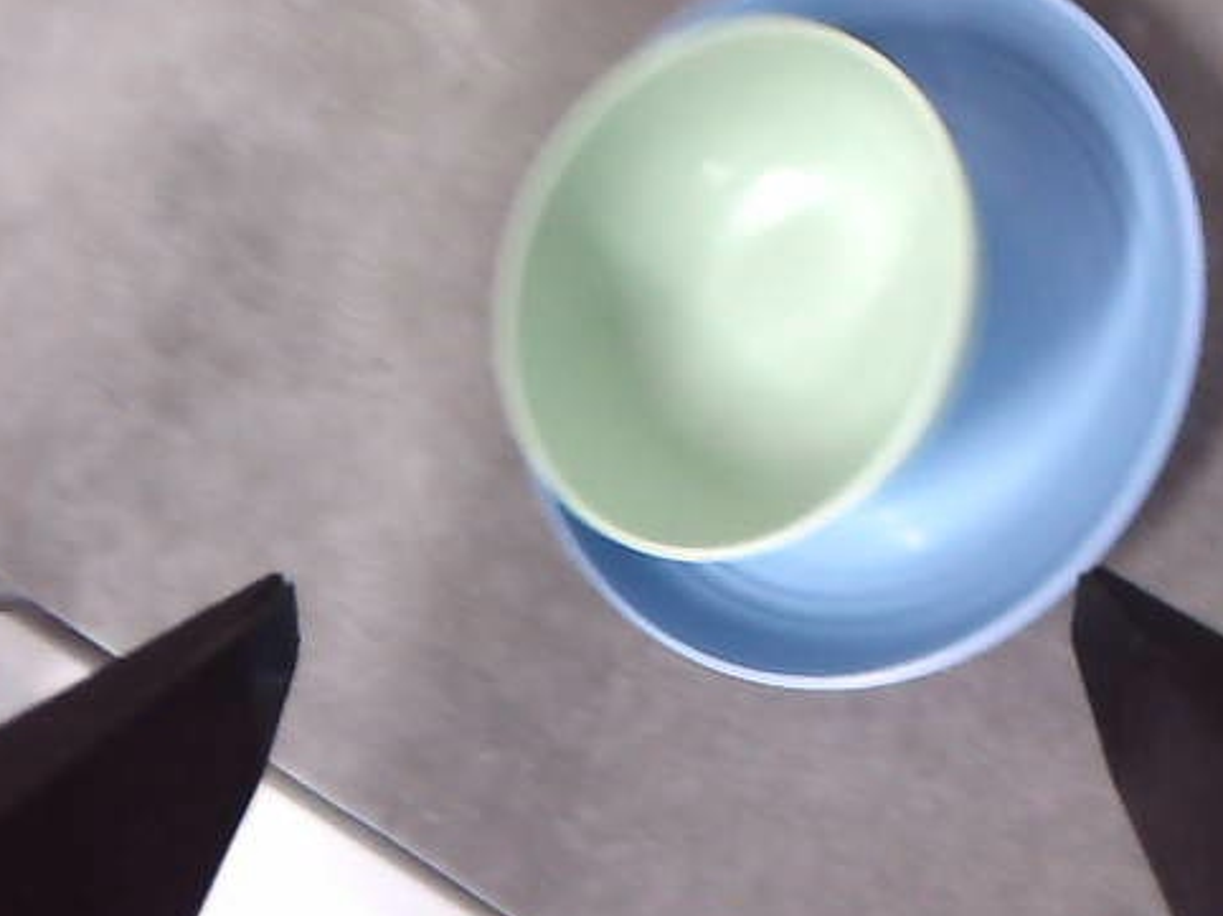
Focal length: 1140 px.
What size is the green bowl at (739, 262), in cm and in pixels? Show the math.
True size: about 13.3 cm
Edges: (735, 21), (735, 554)
Apparent size = 554 - 21 = 533 px
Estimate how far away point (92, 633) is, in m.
0.500
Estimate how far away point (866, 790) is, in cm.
30.1
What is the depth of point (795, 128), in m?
0.314
